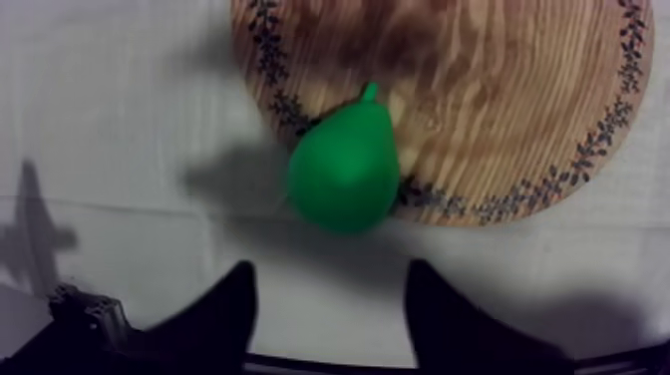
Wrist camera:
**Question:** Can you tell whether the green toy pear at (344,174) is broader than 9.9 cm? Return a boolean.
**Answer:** false

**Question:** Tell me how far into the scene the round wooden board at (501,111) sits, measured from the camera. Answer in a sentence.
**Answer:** In this image, the depth of the round wooden board at (501,111) is roughly 24.4 cm.

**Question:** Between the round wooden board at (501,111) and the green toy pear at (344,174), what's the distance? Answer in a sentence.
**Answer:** In the real scene, the round wooden board at (501,111) and the green toy pear at (344,174) are separated by 12.2 cm, point to point.

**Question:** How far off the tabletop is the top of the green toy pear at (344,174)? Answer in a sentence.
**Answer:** Measured up from the tabletop, the highest point of the green toy pear at (344,174) is at 6.4 cm.

